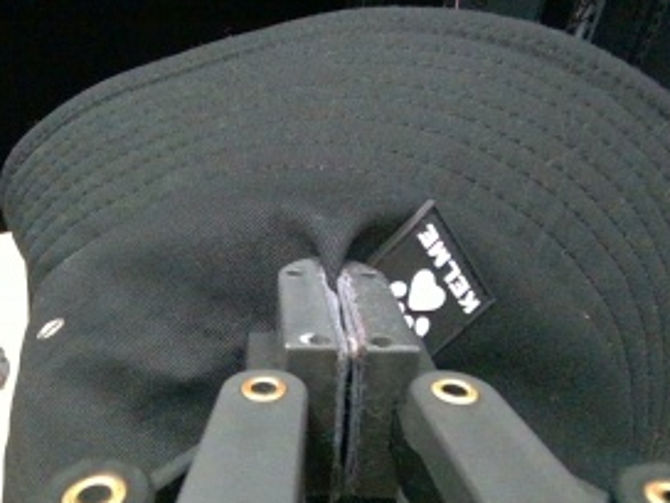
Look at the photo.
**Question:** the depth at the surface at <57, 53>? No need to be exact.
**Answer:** 111 cm

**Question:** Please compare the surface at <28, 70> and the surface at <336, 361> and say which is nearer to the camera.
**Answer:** The surface at <336, 361>

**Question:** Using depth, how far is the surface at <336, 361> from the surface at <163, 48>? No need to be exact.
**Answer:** 136 cm

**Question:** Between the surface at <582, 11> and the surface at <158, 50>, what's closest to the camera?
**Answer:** The surface at <158, 50>

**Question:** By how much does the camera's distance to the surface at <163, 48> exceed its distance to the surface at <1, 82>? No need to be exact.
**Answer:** 21 cm

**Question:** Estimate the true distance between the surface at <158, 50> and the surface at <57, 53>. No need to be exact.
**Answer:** 24 cm

